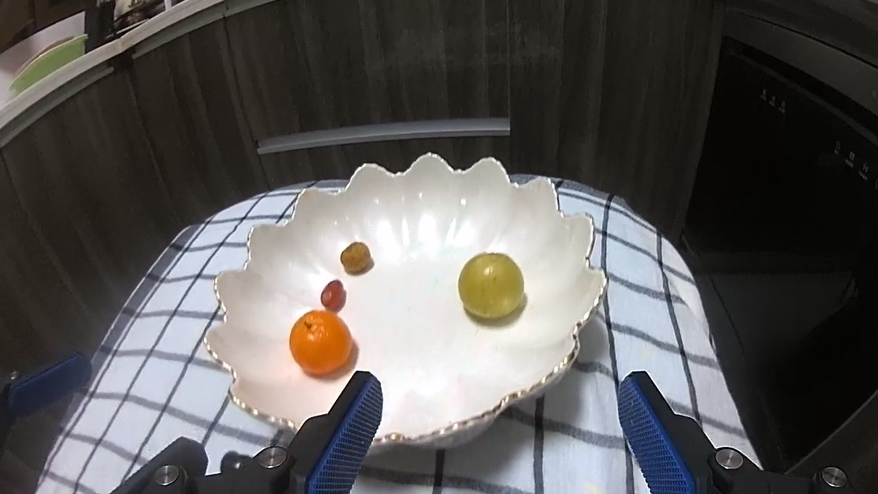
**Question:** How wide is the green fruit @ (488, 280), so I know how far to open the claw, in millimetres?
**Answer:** Roughly 47 millimetres

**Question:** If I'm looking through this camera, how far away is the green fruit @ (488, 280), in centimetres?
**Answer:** Roughly 28 centimetres

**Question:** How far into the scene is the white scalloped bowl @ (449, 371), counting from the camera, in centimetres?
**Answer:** Roughly 26 centimetres

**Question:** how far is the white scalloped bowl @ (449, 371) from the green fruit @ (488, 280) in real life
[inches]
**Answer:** Roughly 3 inches

